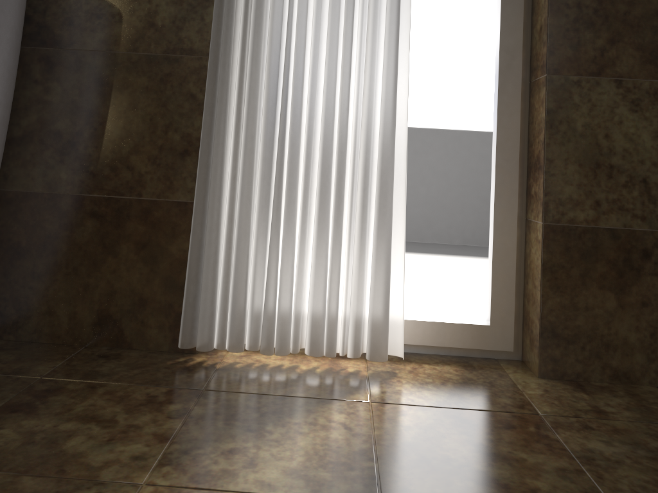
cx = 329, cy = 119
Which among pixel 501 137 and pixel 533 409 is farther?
pixel 501 137

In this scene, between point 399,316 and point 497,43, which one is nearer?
point 399,316

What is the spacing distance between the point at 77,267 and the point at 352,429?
765mm

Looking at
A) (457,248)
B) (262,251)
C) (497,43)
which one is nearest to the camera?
(262,251)

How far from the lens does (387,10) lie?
4.35 feet

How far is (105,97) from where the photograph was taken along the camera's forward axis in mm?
1373

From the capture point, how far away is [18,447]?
86 cm

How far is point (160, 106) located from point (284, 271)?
502mm

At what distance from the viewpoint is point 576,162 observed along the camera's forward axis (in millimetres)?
1326

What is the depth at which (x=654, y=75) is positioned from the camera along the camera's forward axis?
134cm

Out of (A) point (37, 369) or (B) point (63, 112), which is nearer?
(A) point (37, 369)

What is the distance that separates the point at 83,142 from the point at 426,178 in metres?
2.85

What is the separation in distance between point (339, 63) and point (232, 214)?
442 millimetres

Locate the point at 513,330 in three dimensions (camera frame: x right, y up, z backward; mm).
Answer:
(464, -533, -1395)

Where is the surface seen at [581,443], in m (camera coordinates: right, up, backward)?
(0.45, -0.57, -0.98)

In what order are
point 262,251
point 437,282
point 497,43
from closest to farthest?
1. point 262,251
2. point 497,43
3. point 437,282

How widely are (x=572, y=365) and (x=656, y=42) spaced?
0.79 m

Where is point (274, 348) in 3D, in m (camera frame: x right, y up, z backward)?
(-0.14, -0.57, -1.38)

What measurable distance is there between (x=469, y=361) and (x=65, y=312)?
99 cm

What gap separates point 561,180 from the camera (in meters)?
1.32

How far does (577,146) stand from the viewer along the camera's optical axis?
1.33 meters

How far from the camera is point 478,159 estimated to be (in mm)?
3887

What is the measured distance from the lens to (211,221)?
1.28m
